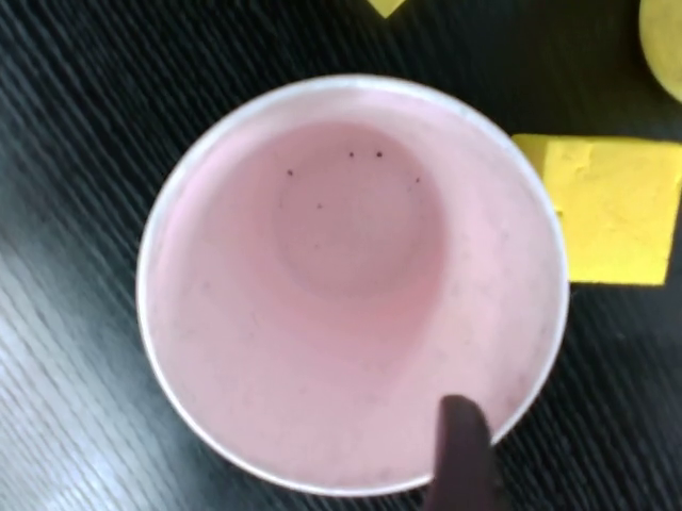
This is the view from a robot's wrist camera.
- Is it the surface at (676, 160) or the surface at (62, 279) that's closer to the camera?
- The surface at (676, 160) is nearer.
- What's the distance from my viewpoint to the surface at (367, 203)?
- Roughly 20.7 cm.
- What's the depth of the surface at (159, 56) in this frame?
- 20.1 cm or so.
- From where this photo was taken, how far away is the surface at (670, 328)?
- 21.4 cm or so.
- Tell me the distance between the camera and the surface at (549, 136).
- Close to 18.7 cm.
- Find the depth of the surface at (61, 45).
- Roughly 20.1 cm from the viewpoint.
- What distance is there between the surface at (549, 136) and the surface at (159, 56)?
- Roughly 12.0 cm in a straight line.
